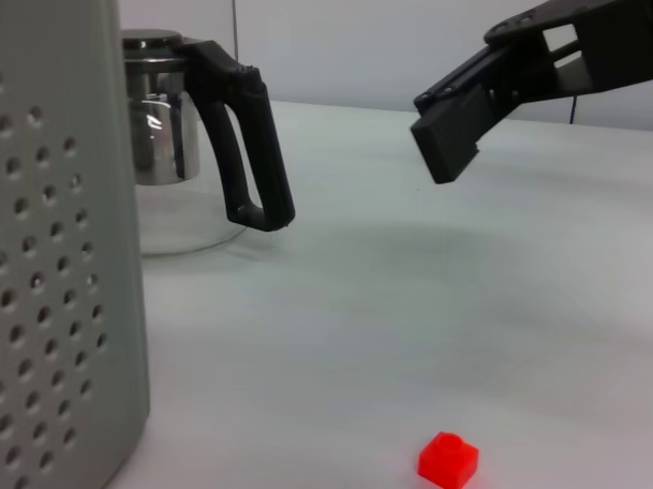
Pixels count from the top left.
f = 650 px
A string stretched from the black handle at pixel (268, 153) to the small red block at pixel (449, 461) would measure 0.20 meters.
In the real scene, point (424, 49) and the grey-green storage bin at pixel (53, 266) are separated by 0.62 meters, point to point.
The small red block at pixel (449, 461) appears at a camera distance of 0.23 meters.
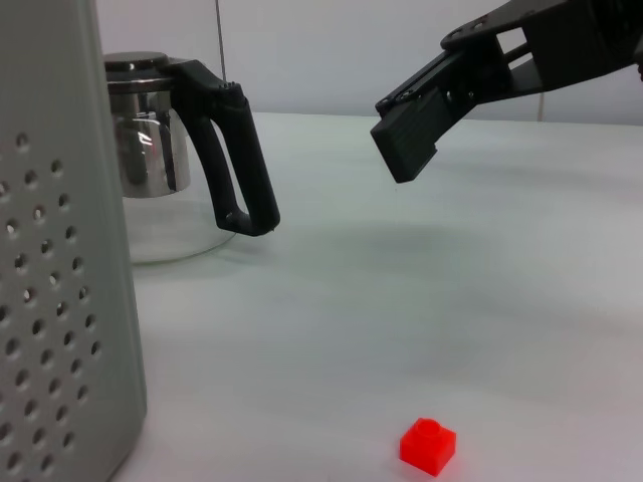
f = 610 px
A string stretched from point (479, 414) to the black handle at pixel (243, 151) would measure 0.19 meters.
In the real scene, the red block at pixel (428, 444) and point (581, 139) are separated by 0.49 meters, point to point.
The black handle at pixel (243, 151) appears at a camera distance of 0.36 meters.
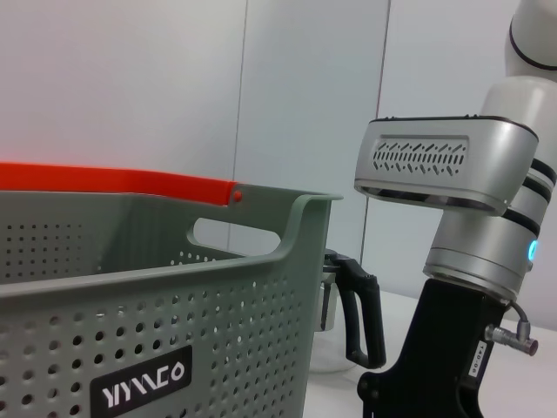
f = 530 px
A string stretched from the storage bin at pixel (173, 321) to the orange-red bar at pixel (113, 178) would measure 0.28 meters.
In the real scene, point (28, 387) and point (378, 43) are separated by 0.84 meters, point to point.
Point (357, 273) appears at a camera distance of 0.53 meters.
